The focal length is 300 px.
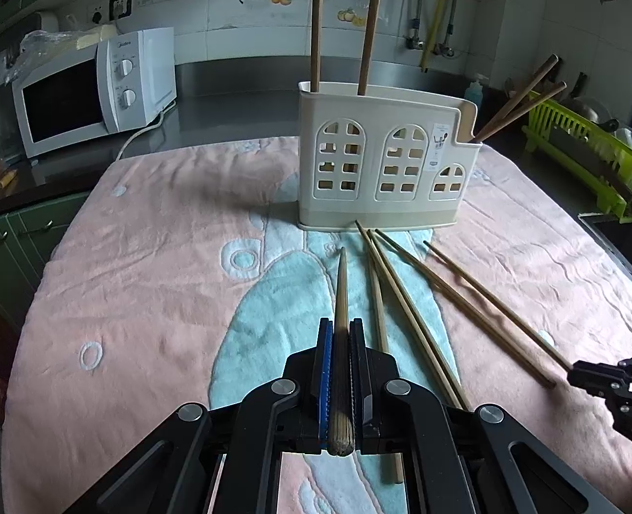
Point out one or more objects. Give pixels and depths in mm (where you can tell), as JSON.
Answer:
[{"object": "pink towel", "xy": [143, 306], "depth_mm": 231}, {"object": "green dish rack", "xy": [595, 155], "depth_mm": 451}, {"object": "white microwave", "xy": [94, 90]}, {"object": "chopstick", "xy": [340, 296]}, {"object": "cream utensil holder", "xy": [384, 164], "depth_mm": 271}]

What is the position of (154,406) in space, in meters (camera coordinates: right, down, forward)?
(-0.115, 0.103, 0.170)

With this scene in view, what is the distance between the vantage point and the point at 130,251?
27.9 centimetres

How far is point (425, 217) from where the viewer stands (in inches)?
12.67

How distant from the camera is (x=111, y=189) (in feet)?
1.226

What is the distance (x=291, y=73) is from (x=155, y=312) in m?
0.920

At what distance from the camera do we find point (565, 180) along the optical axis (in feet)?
1.840

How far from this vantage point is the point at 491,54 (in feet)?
2.584

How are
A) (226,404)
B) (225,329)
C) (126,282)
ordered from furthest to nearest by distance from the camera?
(126,282) → (225,329) → (226,404)

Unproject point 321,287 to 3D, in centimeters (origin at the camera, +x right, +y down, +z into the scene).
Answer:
(0.4, 2.6, 25.9)

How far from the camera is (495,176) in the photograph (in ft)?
1.527

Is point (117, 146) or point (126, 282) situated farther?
point (117, 146)

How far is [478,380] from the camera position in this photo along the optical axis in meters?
0.195

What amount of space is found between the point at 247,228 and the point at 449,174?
0.221 metres

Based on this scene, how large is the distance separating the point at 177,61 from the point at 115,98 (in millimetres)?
375

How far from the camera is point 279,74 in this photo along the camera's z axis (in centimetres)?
86.8

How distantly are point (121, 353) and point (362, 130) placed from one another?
0.274m

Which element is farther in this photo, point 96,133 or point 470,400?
point 96,133
